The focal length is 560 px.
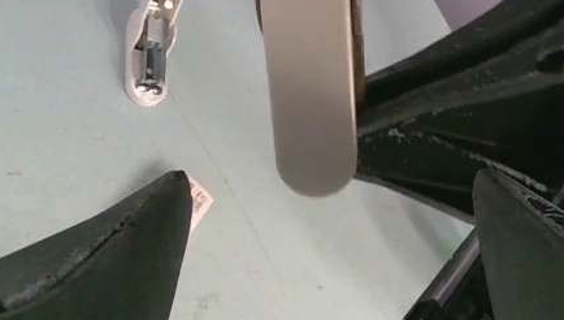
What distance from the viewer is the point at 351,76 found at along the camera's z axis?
14.1 centimetres

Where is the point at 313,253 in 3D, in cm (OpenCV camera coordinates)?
(2.6, 7.2, 44.5)

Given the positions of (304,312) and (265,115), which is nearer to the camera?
(304,312)

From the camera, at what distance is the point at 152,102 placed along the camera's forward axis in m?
0.395

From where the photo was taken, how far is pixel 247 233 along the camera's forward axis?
0.413 m

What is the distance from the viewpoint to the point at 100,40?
0.390 meters

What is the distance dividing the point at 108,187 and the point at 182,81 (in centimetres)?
10.2

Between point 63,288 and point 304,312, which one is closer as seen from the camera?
point 63,288

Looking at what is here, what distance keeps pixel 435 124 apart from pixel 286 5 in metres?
0.061

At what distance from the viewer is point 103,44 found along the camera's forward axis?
0.390 metres

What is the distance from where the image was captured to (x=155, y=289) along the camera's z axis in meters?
0.124

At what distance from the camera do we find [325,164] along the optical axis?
0.151 m

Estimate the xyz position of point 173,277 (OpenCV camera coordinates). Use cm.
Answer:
(-2.5, 2.8, 13.8)

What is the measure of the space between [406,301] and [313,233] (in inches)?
4.43

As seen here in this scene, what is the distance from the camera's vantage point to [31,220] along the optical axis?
0.330m

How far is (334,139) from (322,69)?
19 mm

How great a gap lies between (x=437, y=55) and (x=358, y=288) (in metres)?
0.319

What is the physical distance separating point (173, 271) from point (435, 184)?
89mm

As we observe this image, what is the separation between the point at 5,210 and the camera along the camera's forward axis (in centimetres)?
32.3

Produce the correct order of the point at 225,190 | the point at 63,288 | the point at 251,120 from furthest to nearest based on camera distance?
1. the point at 251,120
2. the point at 225,190
3. the point at 63,288

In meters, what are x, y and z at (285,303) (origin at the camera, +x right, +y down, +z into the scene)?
(0.003, 0.103, 0.414)

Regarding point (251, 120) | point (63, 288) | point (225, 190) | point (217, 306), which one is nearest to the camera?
point (63, 288)

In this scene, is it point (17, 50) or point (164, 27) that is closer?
point (17, 50)
